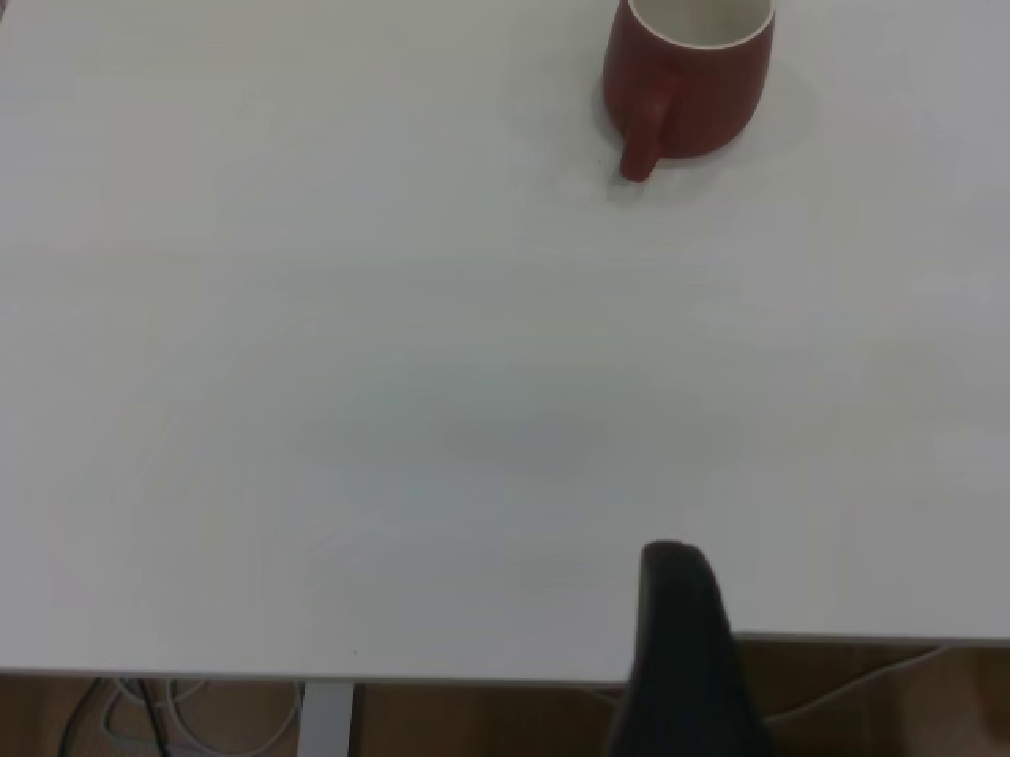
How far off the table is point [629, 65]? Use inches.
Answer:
2.0 inches
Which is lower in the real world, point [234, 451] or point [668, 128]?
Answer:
point [234, 451]
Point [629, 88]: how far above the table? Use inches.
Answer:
1.6 inches
